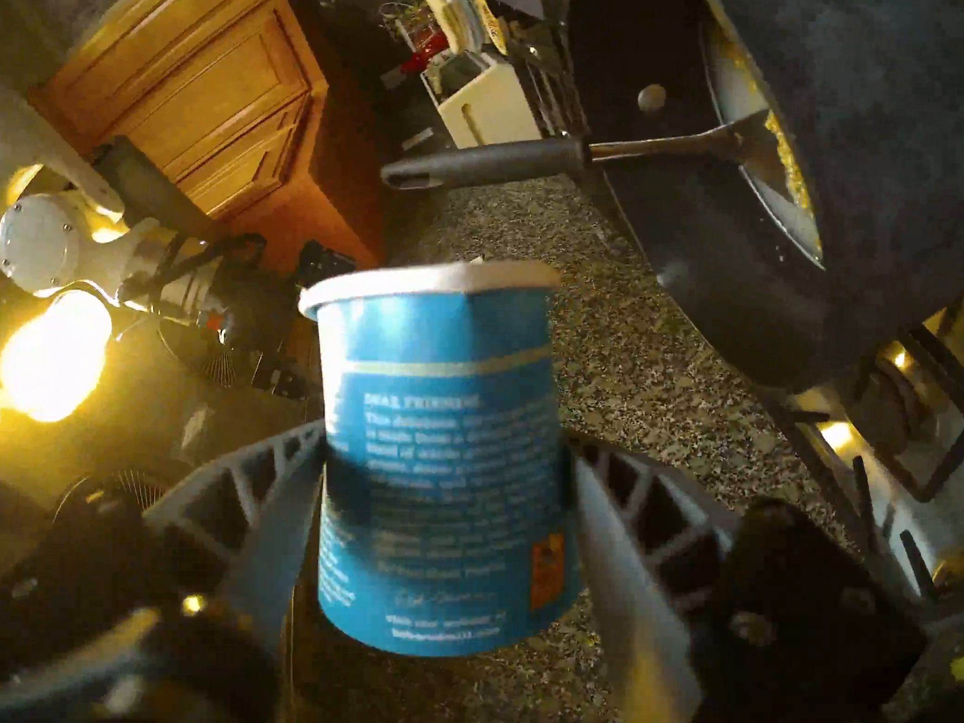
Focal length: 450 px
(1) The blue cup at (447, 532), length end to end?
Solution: around 7.8 centimetres
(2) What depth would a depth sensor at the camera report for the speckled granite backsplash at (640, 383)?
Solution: around 55.3 centimetres
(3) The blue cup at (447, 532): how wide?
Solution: around 5.2 centimetres
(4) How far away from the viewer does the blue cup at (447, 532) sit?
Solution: around 8.6 centimetres
